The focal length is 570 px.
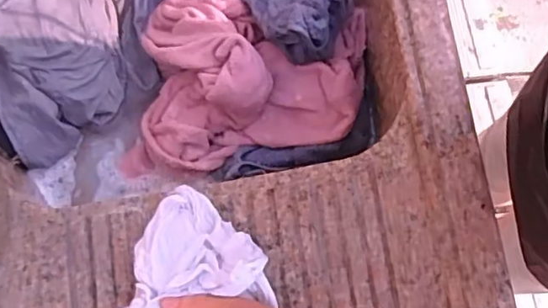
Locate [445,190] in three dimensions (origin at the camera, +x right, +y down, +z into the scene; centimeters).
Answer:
(14.6, 3.1, 47.7)

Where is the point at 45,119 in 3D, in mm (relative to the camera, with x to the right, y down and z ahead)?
(-251, -39, 626)

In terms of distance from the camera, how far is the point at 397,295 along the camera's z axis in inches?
18.84

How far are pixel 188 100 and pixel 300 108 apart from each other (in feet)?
0.41

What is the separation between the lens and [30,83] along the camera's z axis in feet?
2.02

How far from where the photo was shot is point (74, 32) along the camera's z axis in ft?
2.06

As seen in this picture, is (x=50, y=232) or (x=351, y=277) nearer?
(x=351, y=277)

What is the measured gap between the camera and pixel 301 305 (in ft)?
1.63

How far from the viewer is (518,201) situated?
742mm

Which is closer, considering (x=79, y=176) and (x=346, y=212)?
(x=346, y=212)

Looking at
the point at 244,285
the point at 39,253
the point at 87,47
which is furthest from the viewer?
the point at 87,47

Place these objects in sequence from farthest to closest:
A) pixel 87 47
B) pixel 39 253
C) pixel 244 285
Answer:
pixel 87 47, pixel 39 253, pixel 244 285

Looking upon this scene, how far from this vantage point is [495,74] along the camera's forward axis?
4.335ft

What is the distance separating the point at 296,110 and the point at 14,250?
31.9 centimetres

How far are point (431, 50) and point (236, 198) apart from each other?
0.22 meters

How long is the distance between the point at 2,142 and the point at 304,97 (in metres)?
0.35

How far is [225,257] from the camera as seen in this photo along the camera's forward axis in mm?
482

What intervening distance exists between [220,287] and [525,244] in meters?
0.47

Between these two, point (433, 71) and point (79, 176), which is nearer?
point (433, 71)

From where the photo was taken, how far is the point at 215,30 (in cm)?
60.3

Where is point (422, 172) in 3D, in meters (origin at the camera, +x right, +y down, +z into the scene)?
(0.128, 0.016, 0.488)

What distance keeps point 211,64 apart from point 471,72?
2.953 ft

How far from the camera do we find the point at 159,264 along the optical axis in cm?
48.2
